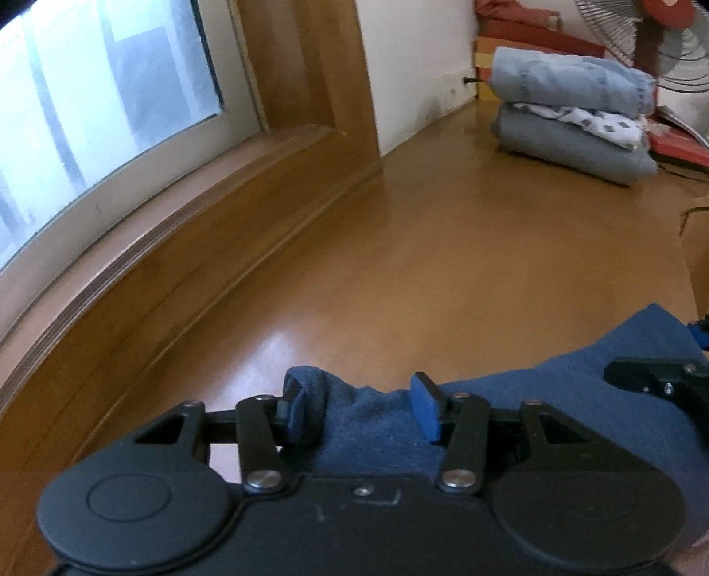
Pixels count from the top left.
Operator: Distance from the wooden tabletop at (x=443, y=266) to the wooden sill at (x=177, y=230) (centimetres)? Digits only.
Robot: 22.9
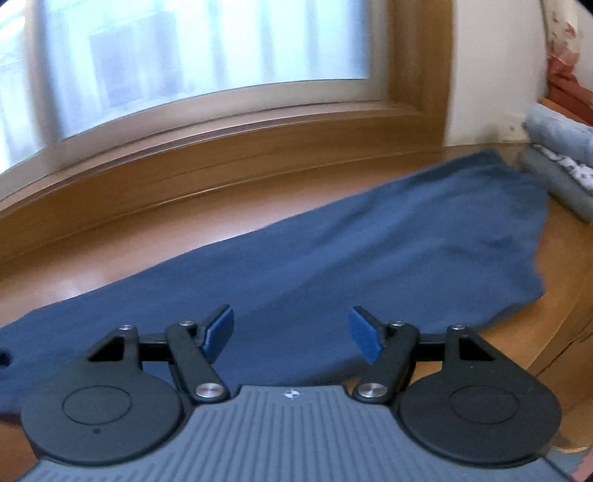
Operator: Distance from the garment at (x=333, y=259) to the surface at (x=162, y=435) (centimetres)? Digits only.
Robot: 24.3
